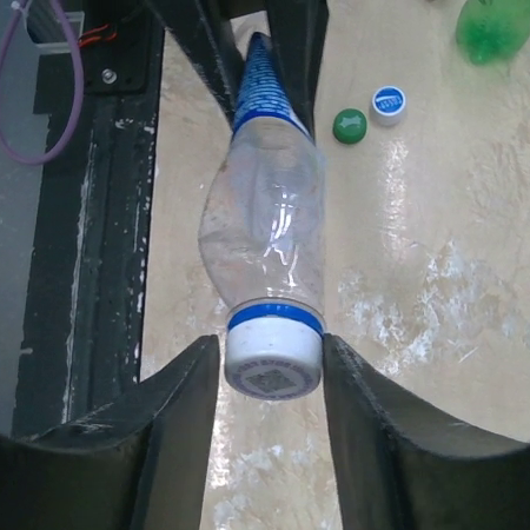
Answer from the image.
Q: To tow the green cap at pixel (350, 123) further from the centre of the photo, which side of it should the rope be tied to, left or right?
A: right
Q: Suppose the robot picks up the white cap at pixel (389, 99), then the bottle at pixel (260, 226). Which way does its hand move between the picks, right or left?
A: left
Q: The bottle at pixel (260, 226) is not as close as the white cap at pixel (389, 99) to which side edge of the photo, left or right?
A: right
Q: If you cut the picture in two and binned the half without the green cap at pixel (350, 123), which half, right or left, did you bin?
A: left
